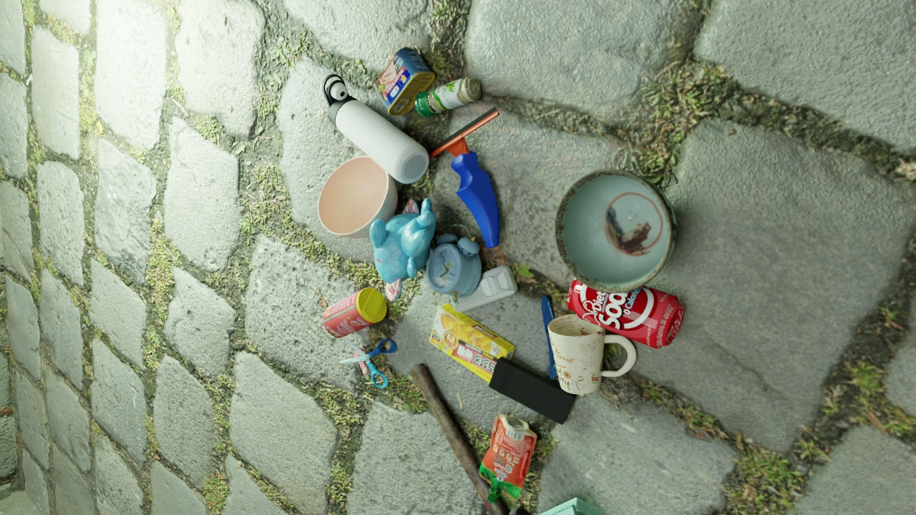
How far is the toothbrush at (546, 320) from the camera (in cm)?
101.5
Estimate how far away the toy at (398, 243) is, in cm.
106.7
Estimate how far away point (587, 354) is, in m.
0.911
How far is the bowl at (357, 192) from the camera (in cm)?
114.9
